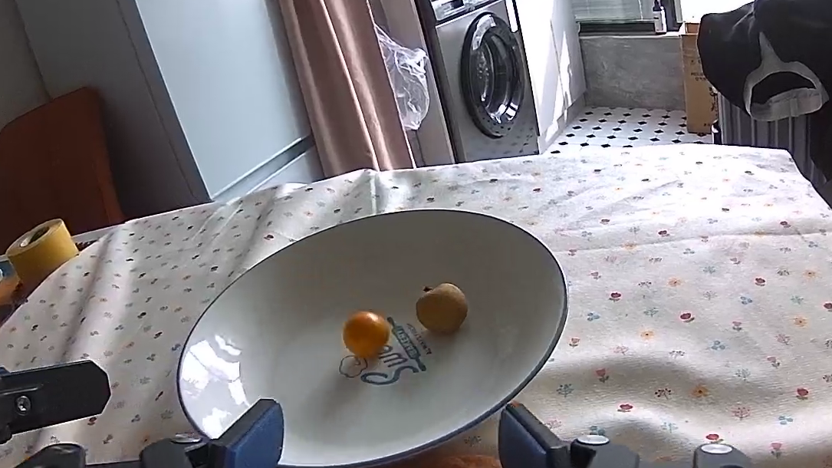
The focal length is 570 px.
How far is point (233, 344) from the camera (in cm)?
32.4
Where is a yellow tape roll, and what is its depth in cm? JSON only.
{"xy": [43, 252], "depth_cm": 54.3}
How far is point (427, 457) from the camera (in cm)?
22.8
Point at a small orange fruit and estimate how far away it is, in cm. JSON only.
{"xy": [365, 334], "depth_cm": 30.4}
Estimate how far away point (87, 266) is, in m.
0.538
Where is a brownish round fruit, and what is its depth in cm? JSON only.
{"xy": [441, 308], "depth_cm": 30.8}
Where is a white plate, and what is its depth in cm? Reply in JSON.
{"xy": [510, 267], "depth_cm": 31.4}
